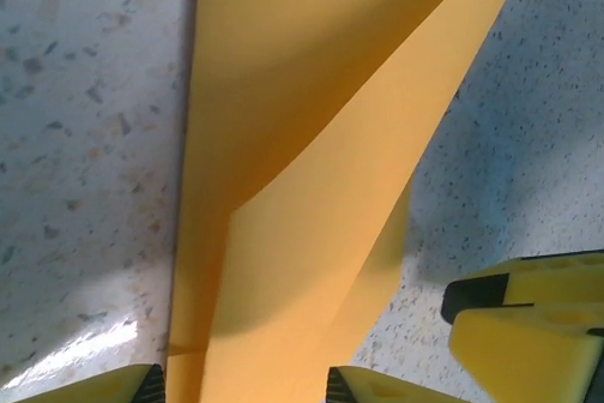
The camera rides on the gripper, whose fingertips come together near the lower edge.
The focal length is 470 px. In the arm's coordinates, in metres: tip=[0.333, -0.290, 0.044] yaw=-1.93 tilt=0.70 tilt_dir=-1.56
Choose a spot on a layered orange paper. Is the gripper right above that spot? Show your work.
Layered orange paper: at (336, 49)
Spot straight below the gripper: (167, 329)
Offset right in the picture ≈ 0.053 m
Offset up in the picture ≈ 0.069 m
Picture right, in the arm's axes = (cos(yaw), sin(yaw)) = (cos(-1.93), sin(-1.93)) = (-0.352, -0.936)
Picture up, in the arm's axes = (-sin(yaw), cos(yaw)) = (0.936, -0.352)
Move = offset right × picture right + offset up × picture up = 0.053 × (-0.352, -0.936) + 0.069 × (0.936, -0.352) = (0.046, -0.074) m
Target = tip + move = (0.333, -0.290) + (0.046, -0.074) = (0.379, -0.364) m
Distance to move = √(0.046² + (-0.074)²) = 0.087 m
Lined up (within 0.02 m)? 0.087 ≥ 0.02, so no
